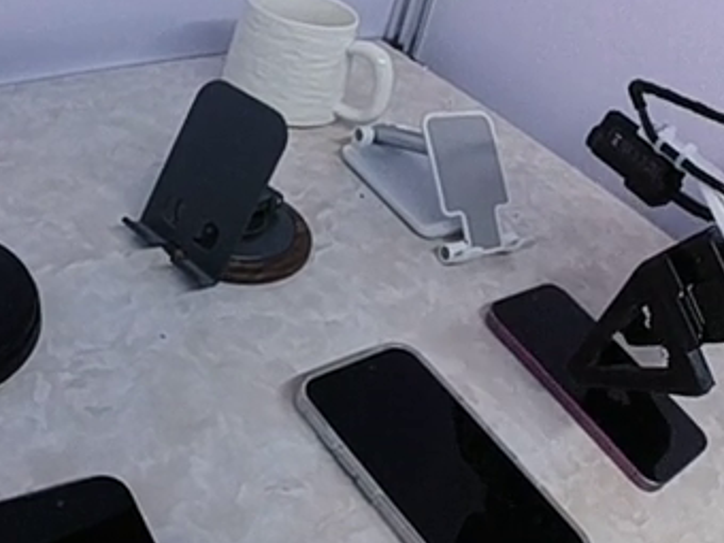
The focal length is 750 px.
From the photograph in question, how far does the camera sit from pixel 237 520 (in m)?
0.294

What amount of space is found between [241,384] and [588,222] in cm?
34.7

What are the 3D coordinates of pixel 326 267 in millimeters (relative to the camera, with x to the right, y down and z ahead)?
(-21, -3, 446)

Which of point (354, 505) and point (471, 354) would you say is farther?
point (471, 354)

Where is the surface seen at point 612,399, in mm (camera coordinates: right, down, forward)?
(143, 71, 408)

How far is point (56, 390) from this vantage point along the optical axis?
0.317 m

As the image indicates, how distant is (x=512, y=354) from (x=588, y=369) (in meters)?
0.065

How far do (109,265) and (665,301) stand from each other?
0.941ft

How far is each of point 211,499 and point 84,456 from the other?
5.7 cm

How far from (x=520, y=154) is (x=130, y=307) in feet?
1.311

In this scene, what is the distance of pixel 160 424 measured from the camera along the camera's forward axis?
321 mm

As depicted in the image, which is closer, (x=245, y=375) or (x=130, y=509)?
(x=130, y=509)

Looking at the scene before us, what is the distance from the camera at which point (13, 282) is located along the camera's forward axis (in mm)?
343

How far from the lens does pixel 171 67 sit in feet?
1.981

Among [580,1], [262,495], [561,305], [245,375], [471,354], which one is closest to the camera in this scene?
[262,495]

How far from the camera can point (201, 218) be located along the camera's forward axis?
40.0cm

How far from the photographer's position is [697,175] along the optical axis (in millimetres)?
340

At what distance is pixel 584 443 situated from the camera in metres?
0.387

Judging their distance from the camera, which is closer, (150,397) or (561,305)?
(150,397)

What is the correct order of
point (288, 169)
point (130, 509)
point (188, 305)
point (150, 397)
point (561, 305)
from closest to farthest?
point (130, 509) < point (150, 397) < point (188, 305) < point (561, 305) < point (288, 169)

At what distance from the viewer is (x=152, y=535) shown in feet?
0.874

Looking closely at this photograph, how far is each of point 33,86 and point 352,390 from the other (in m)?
0.356

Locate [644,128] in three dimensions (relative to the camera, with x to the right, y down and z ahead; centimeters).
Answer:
(14.7, -7.2, 36.7)
